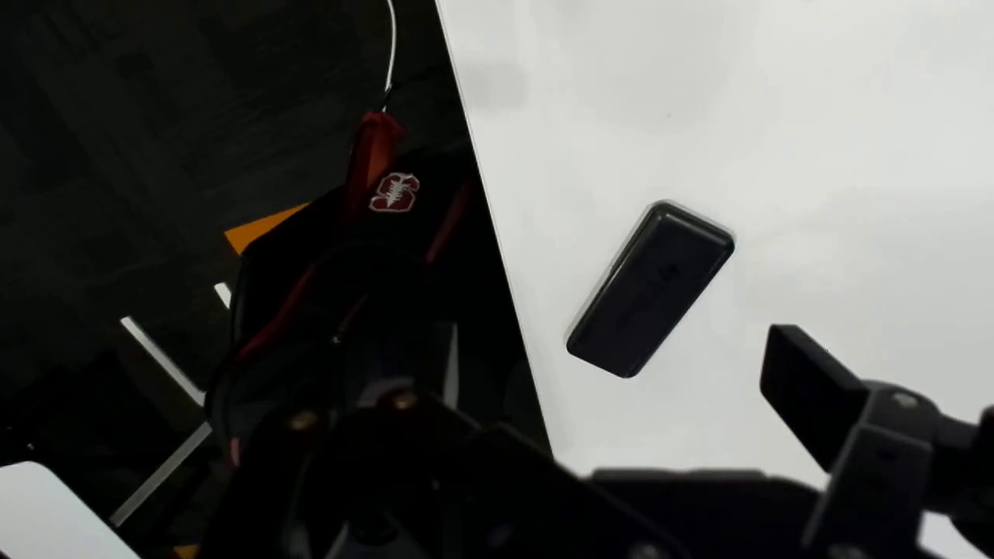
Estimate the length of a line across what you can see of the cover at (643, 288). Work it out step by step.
Physical span ≈ 8.9 cm
Endpoints: (610, 267), (684, 315)
Apparent span = √((684 - 610)² + (315 - 267)²) = 88 px
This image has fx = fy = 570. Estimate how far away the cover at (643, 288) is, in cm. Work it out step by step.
Depth = focal length × physical span / apparent span = 570 × 8.9 / 88 = 57.6 cm
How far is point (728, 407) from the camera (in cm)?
63.4
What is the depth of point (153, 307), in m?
1.709
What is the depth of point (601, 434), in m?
0.690
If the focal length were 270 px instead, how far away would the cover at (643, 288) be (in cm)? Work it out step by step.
Depth = focal length × physical span / apparent span = 270 × 8.9 / 88 = 27.3 cm
